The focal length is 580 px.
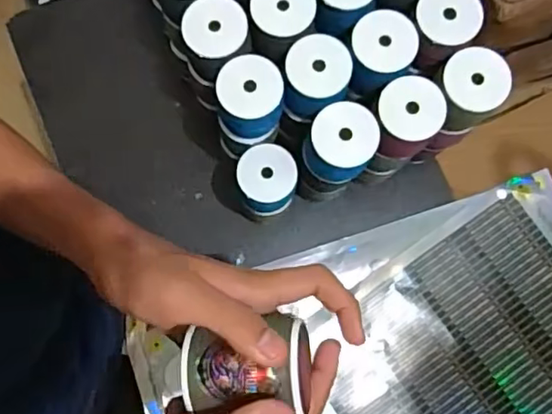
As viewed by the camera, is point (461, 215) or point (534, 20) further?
point (534, 20)

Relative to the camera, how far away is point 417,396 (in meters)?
0.627

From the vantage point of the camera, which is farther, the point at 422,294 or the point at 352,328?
the point at 422,294

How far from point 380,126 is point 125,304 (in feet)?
0.880

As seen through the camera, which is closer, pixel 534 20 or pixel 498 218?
pixel 498 218

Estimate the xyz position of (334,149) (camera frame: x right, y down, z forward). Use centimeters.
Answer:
(4.8, -4.7, 47.5)

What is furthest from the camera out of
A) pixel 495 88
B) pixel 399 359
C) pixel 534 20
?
pixel 534 20

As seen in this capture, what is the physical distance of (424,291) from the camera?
2.118ft

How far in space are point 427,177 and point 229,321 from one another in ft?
1.456

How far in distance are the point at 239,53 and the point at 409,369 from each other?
0.378 m

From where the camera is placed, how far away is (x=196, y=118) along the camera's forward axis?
0.668 meters

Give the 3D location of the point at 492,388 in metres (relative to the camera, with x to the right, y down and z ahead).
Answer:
(0.231, 0.194, 0.631)

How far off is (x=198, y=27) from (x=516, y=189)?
393 millimetres

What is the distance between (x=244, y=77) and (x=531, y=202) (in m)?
0.367

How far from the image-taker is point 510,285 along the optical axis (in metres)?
0.650

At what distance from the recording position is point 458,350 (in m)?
0.637

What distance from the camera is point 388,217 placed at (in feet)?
2.149

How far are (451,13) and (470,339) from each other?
0.344 m

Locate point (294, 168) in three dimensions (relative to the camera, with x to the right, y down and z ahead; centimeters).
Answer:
(1.6, -3.6, 53.4)

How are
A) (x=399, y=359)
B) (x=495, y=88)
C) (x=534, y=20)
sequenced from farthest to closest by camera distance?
(x=534, y=20) > (x=399, y=359) > (x=495, y=88)

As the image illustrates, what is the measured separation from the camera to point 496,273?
2.139ft

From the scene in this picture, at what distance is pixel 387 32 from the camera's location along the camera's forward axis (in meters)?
0.490

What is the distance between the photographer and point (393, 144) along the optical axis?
49.1cm
